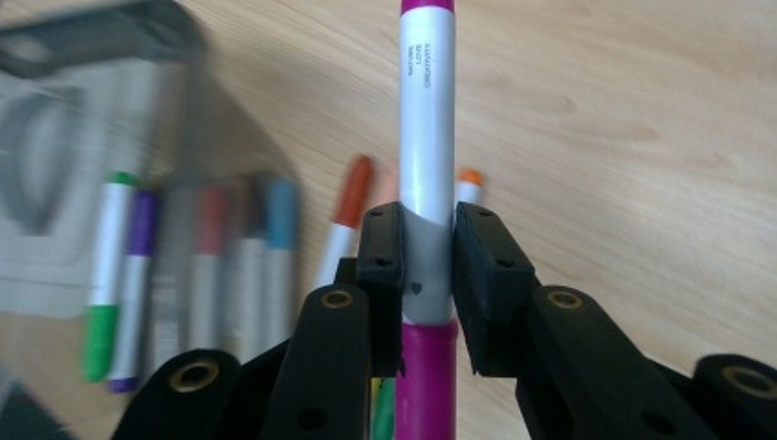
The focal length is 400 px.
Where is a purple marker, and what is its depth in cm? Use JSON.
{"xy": [121, 378], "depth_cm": 25.6}
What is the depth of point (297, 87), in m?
0.291
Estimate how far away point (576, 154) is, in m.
0.237
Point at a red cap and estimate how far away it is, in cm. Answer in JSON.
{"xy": [349, 213], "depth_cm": 24.8}
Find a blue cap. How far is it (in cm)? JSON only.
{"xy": [281, 200], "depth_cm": 25.5}
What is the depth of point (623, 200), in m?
0.226
